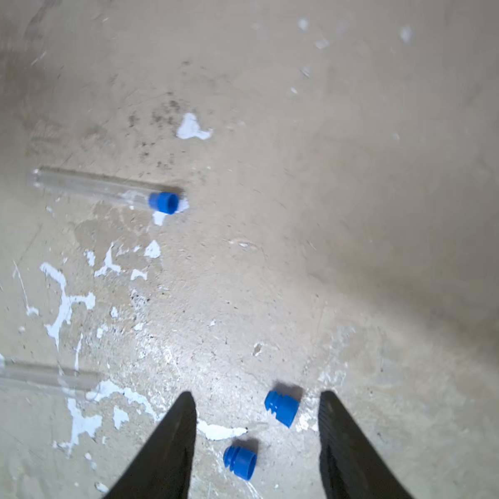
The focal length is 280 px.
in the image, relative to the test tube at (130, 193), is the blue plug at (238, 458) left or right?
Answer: Right.
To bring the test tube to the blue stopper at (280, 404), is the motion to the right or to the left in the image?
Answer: Right.
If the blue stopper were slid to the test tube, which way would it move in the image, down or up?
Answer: Up.
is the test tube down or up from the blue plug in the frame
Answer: Up.
